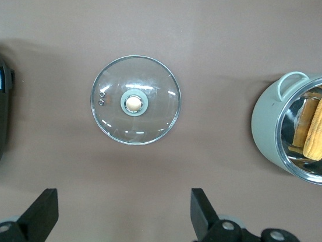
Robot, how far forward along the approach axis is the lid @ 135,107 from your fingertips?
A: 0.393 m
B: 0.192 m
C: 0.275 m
A
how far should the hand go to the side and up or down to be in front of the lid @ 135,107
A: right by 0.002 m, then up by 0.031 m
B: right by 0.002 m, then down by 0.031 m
A
